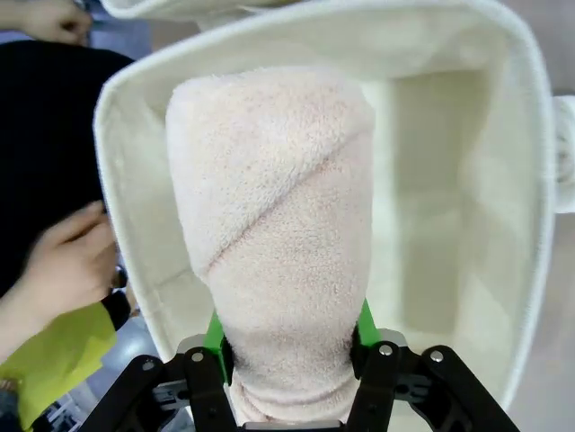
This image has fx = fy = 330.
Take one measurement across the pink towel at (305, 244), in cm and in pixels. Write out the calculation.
Real size: about 6.2 cm
Edges: (186, 244), (370, 244)
Size in pixels = 370 - 186 = 184 px
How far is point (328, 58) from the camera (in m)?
0.162
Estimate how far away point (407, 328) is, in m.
0.271
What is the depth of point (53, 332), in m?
0.996
